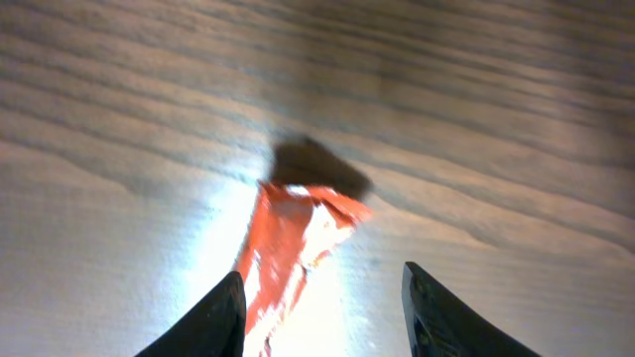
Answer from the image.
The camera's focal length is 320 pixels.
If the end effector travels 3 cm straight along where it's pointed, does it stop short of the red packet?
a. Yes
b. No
a.
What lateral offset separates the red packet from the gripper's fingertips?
0.3 cm left.
